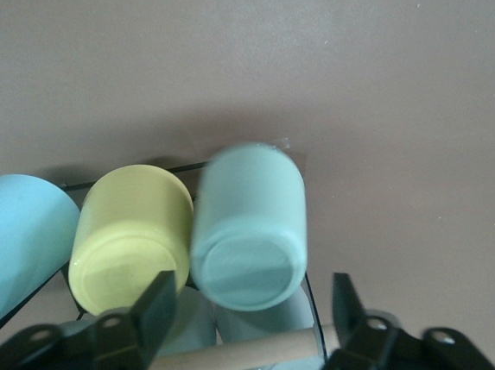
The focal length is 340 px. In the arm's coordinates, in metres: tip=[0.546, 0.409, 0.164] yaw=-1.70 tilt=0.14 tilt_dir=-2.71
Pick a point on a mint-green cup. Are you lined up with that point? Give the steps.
Mint-green cup: at (249, 228)
Spot straight below the gripper: (256, 281)
Offset right in the picture ≈ -0.003 m
Offset up in the picture ≈ 0.030 m
Picture right, in the arm's axes = (cos(yaw), sin(yaw)) = (cos(-1.70), sin(-1.70)) = (-0.129, -0.992)
Picture up, in the arm's axes = (-sin(yaw), cos(yaw)) = (0.992, -0.129)
Move = offset right × picture right + offset up × picture up = -0.003 × (-0.129, -0.992) + 0.030 × (0.992, -0.129) = (0.030, -0.001) m
New position = tip + move = (0.546, 0.409) + (0.030, -0.001) = (0.576, 0.408) m
Length of the move = √(0.030² + (-0.001)²) = 0.030 m
Lined up (within 0.02 m)? 0.030 ≥ 0.02, so no
